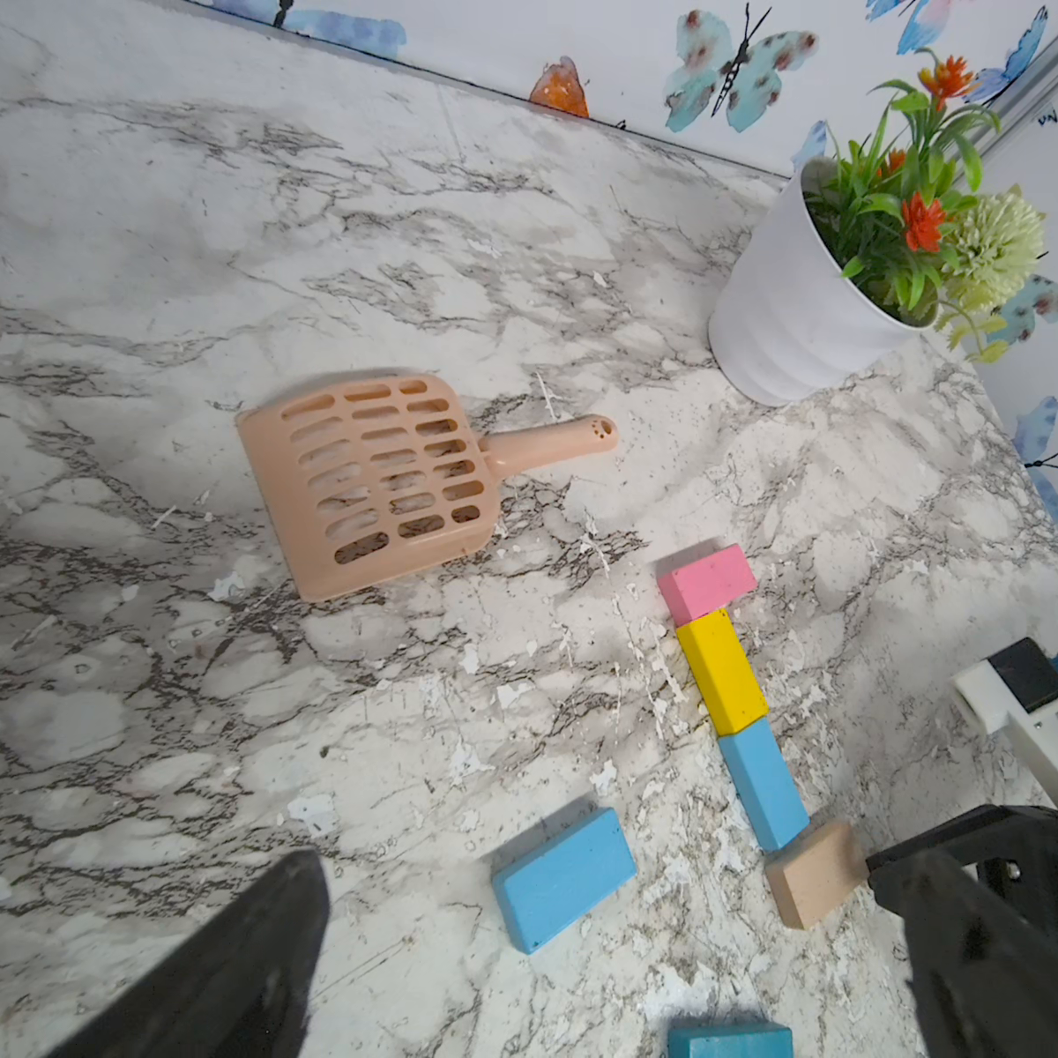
1. To check whether a tray fits between them, you run a ruler from the pink block located at 718,578 toward the light blue block located at 559,879. Which way in the picture does it point, left or right?
Left.
2. Measuring each object's horizontal distance from the right edge of the image, which is closer, the tan block located at 817,872 or the light blue block located at 559,879?
The tan block.
3. A hand reaching in from which edge of the photo is more likely to knock the white plant pot located at 800,328, right or left?
Right.
4. Using top-left origin pixel coordinates, which of the pink block located at 718,578 or the light blue block located at 559,879 has the minimum vertical coordinate?
The pink block.
